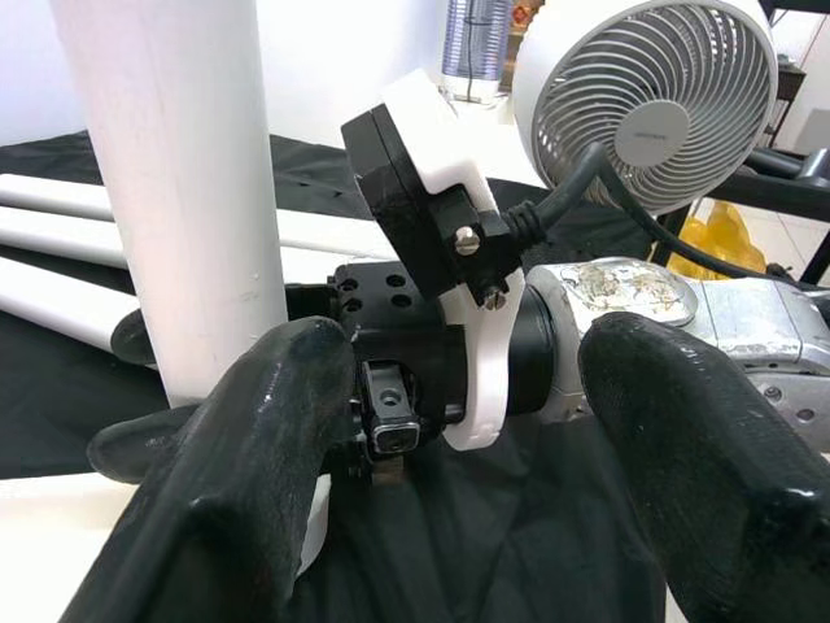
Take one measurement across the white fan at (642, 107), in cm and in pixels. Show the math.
Actual size ≈ 24.9 cm
Opposite edges: (515, 107), (772, 107)
Apparent size = 772 - 515 = 257 px
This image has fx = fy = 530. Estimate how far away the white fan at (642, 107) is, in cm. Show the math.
Depth = focal length * actual size / apparent size = 530 * 24.9 / 257 = 51.4 cm
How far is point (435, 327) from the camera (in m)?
0.155
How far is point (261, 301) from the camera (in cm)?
14.6
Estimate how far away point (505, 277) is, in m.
0.135
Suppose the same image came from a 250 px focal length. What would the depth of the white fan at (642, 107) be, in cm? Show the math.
Depth = focal length * actual size / apparent size = 250 * 24.9 / 257 = 24.2 cm
